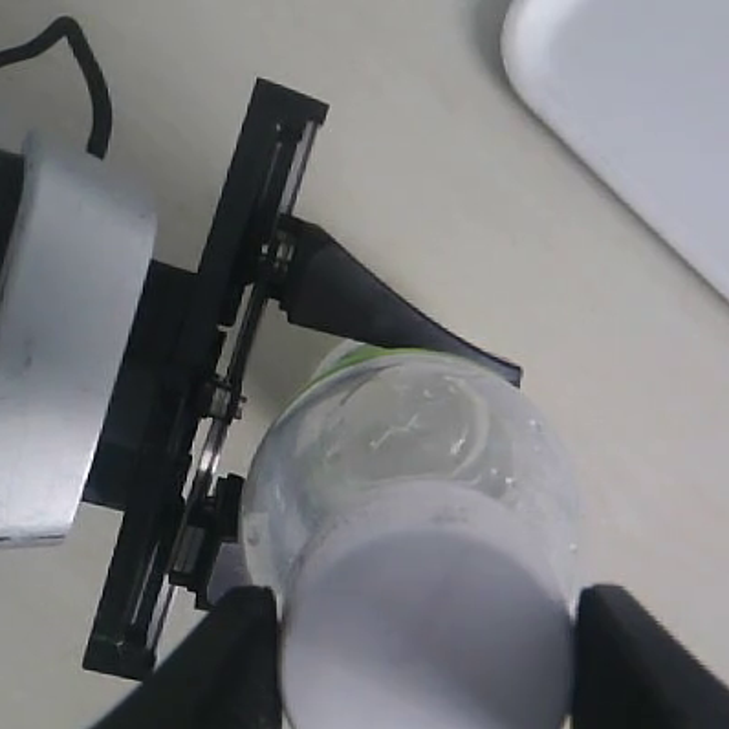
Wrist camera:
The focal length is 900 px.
the white bottle cap @ (411, 594) distance to camera: 11 centimetres
EE vertical move in image to aim at the white bottle cap @ (411, 594): up
